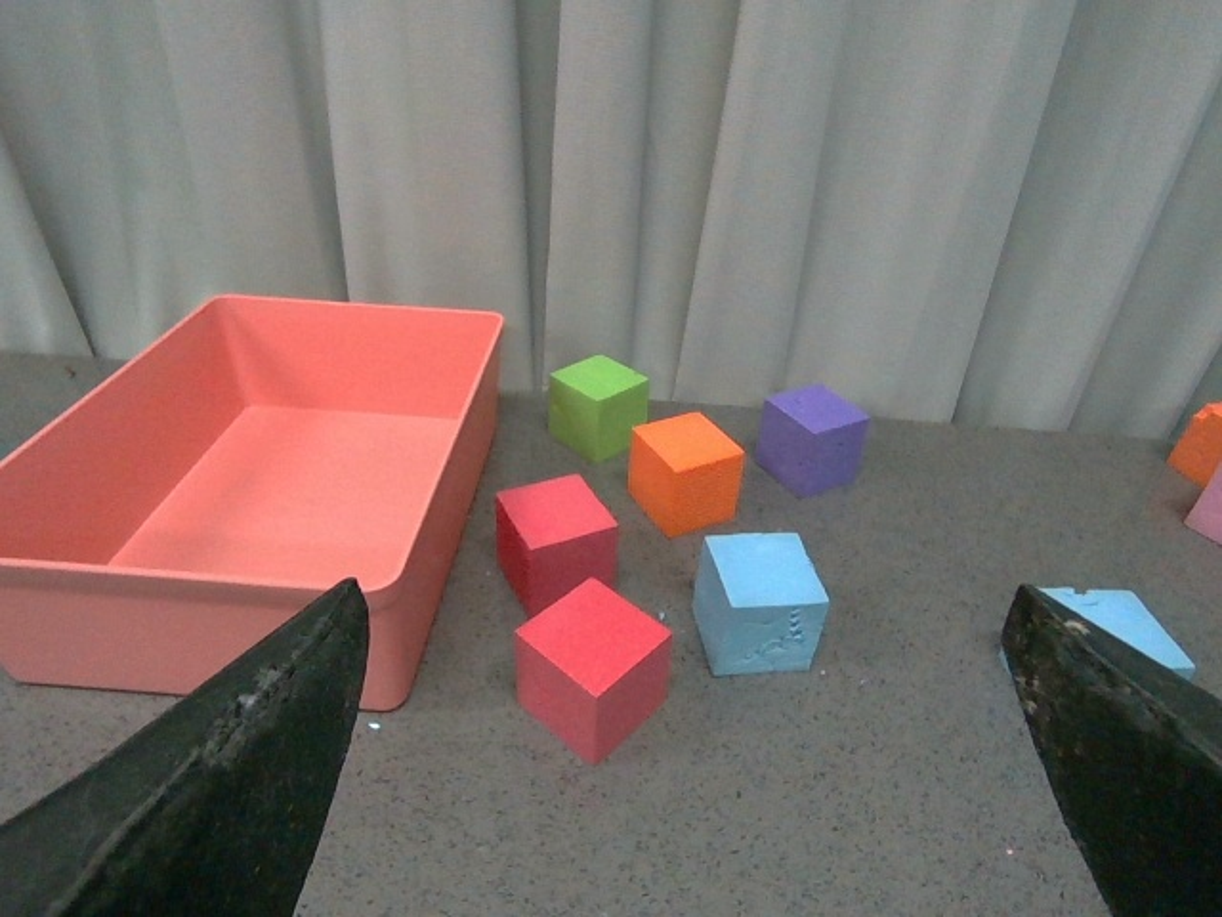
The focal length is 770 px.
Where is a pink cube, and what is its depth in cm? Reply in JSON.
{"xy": [592, 654], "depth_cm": 38.4}
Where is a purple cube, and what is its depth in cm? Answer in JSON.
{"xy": [812, 430], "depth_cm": 58.0}
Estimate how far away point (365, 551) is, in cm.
52.4
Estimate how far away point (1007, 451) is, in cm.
69.0
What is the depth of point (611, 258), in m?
0.655
